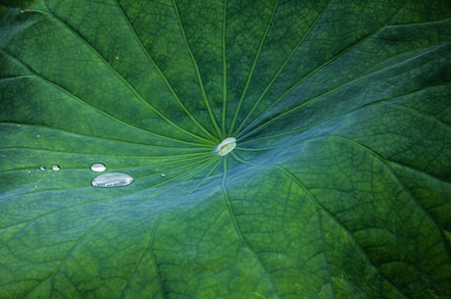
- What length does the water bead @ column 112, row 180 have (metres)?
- Roughly 0.025 metres.
